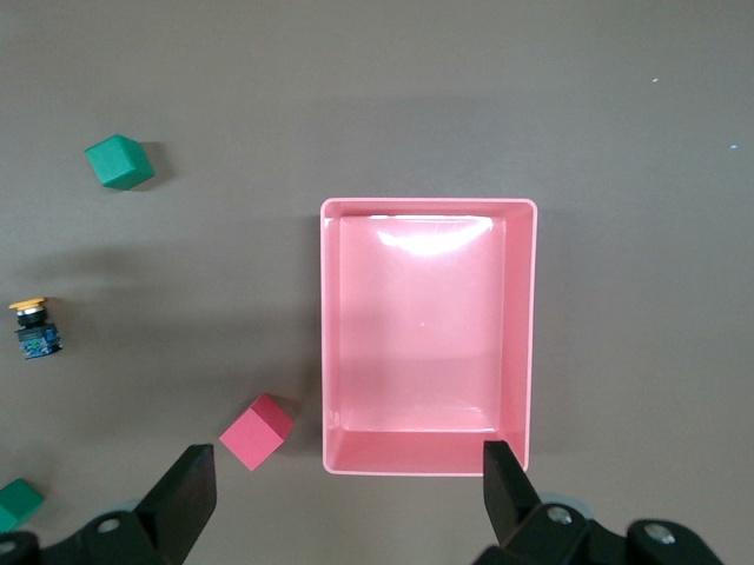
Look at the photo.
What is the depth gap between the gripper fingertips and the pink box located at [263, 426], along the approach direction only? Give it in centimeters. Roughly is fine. 39cm
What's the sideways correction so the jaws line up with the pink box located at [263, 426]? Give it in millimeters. left by 132mm
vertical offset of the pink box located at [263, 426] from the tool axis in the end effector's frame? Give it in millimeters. down by 166mm
